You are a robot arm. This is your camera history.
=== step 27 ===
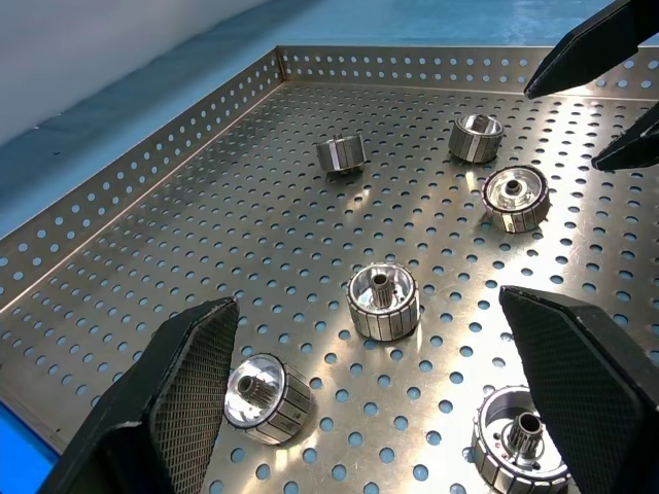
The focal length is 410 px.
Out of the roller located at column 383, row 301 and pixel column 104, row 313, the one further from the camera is pixel column 104, row 313.
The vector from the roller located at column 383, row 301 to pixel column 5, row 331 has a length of 25cm.
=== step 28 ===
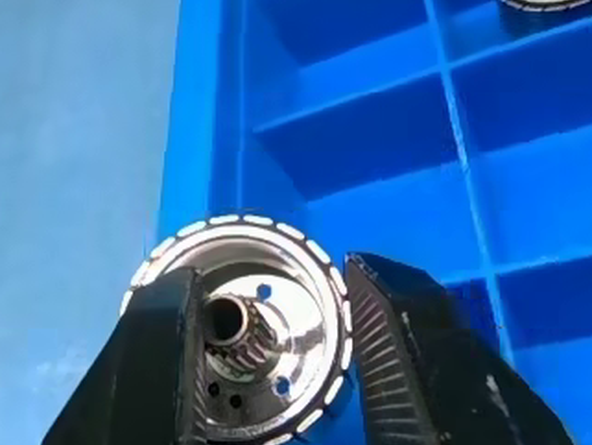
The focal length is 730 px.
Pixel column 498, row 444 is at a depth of 7cm.
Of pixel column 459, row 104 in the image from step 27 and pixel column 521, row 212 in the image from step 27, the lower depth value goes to pixel column 521, row 212 in the image from step 27.
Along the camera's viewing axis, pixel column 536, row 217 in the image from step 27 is 23cm out.
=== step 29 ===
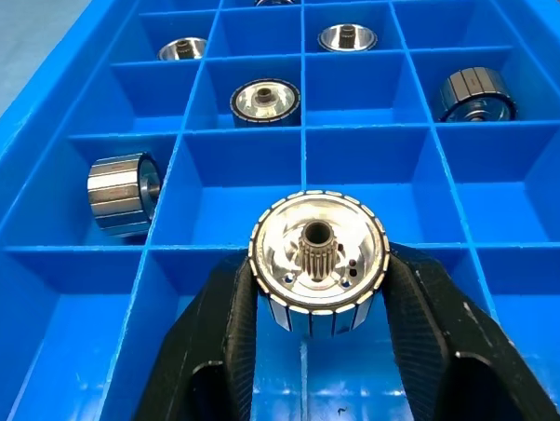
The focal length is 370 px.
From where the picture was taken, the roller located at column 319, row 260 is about 10cm away.
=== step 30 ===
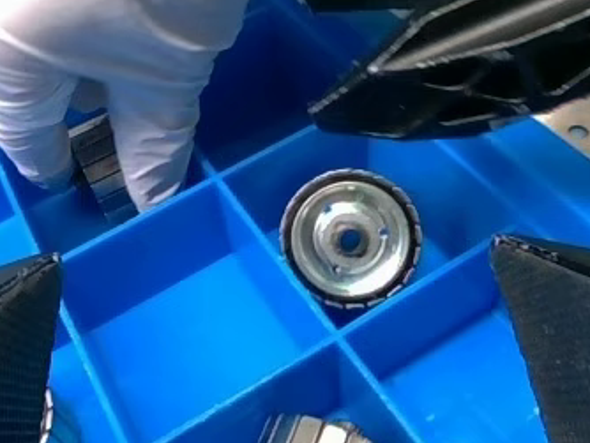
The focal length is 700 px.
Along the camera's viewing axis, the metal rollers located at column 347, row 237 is 20cm out.
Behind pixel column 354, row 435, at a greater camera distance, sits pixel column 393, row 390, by 3cm.
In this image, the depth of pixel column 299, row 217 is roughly 20cm.
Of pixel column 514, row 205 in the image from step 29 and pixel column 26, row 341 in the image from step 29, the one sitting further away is pixel column 514, row 205 in the image from step 29.
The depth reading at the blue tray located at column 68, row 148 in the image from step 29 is 16cm.
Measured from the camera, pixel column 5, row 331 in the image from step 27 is 27cm away.
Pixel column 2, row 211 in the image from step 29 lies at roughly 12cm from the camera.
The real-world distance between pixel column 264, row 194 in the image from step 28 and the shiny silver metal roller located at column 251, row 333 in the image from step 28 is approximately 8cm.
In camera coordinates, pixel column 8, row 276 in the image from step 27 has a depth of 28cm.
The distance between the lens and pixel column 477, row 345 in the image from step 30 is 20cm.
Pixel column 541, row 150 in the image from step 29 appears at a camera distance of 15cm.
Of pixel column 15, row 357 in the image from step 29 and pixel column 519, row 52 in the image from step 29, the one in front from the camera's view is pixel column 15, row 357 in the image from step 29.
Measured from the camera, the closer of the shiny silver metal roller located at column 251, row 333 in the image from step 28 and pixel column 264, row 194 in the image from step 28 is the shiny silver metal roller located at column 251, row 333 in the image from step 28.
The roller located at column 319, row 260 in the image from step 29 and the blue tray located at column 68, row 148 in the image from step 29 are 12cm apart.
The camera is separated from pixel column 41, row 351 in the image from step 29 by 14cm.
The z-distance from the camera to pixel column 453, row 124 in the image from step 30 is 13cm.
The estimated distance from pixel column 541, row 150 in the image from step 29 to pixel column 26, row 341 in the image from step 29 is 22cm.
